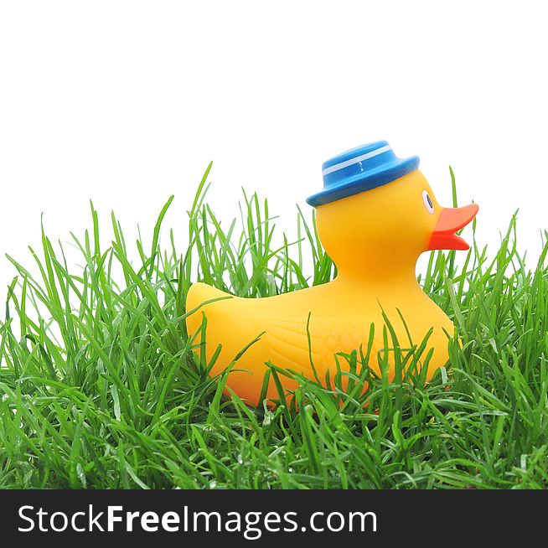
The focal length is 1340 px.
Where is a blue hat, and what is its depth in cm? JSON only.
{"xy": [360, 172], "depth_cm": 56.1}
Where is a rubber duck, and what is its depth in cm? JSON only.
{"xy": [359, 292], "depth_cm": 57.2}
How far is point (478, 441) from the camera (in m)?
0.520
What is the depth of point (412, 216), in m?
0.565
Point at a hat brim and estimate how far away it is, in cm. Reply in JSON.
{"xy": [365, 181], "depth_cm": 55.6}
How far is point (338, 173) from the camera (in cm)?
56.4
